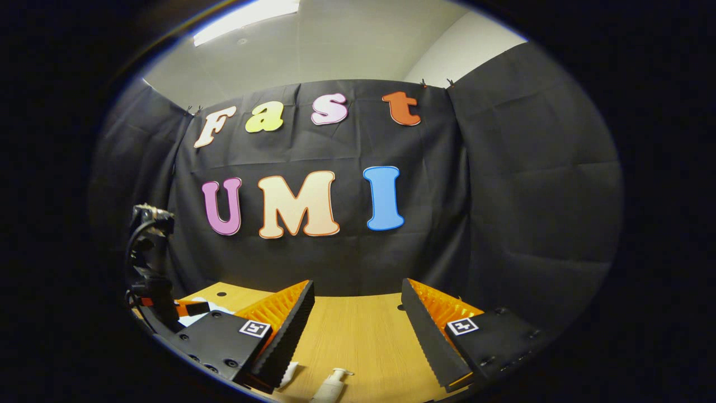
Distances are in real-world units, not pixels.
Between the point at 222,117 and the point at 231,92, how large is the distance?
41.83 inches

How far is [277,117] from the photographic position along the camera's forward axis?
2.800 ft

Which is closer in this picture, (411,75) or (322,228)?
(322,228)

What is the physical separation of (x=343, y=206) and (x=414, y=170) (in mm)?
399

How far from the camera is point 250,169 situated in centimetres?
79.8

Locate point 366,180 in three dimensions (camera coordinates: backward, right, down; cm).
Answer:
(-82.5, 4.2, -13.6)

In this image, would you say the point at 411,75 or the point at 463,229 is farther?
the point at 411,75

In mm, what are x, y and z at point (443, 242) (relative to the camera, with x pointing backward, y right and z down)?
(-820, 432, 207)

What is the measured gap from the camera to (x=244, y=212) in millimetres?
774

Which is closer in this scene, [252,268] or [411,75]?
[252,268]

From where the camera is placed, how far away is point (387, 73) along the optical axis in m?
2.030

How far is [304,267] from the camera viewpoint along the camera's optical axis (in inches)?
30.67

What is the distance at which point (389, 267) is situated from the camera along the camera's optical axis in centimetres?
80.0

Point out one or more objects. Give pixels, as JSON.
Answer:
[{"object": "white pump bottle", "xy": [333, 383]}]

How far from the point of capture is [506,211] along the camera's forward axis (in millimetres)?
589

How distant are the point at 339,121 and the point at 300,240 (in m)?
0.723

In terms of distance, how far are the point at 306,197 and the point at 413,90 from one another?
1011mm

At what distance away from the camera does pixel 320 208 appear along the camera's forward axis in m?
0.806
